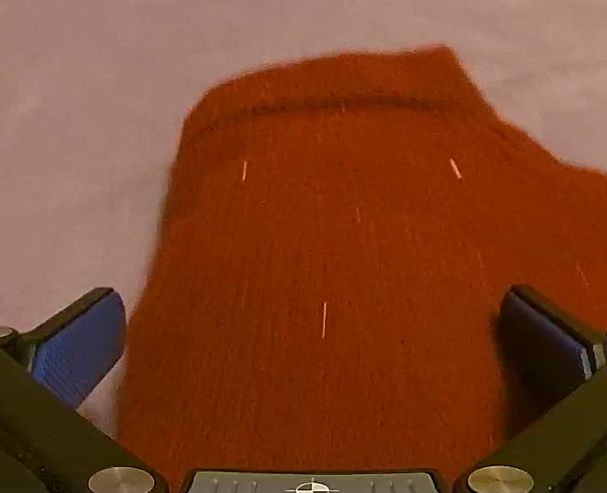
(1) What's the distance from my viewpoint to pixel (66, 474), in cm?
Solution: 6.7
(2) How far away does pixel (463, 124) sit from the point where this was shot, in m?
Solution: 0.206
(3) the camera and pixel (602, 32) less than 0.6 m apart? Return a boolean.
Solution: true
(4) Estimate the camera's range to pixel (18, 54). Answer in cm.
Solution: 27.9
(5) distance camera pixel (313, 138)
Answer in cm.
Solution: 19.2
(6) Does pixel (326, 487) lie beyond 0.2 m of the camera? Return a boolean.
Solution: false
